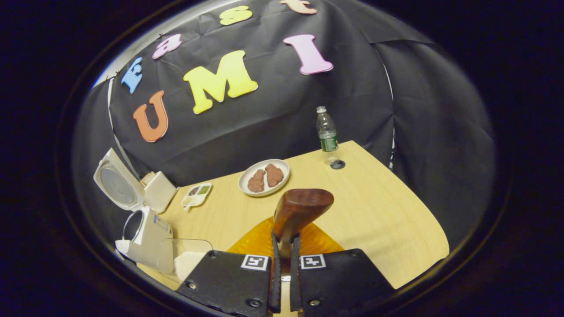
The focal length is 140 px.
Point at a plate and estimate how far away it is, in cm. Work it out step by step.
Pixel: (279, 163)
Edges: (239, 187), (289, 169)
Apparent size = sqrt((289 - 239)^2 + (187 - 169)^2) = 53 px
Actual size: about 20.1 cm
Depth = focal length * actual size / apparent size = 140 * 20.1 / 53 = 53.1 cm
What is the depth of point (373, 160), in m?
0.425
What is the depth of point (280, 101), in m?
0.603
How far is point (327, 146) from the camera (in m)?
0.447
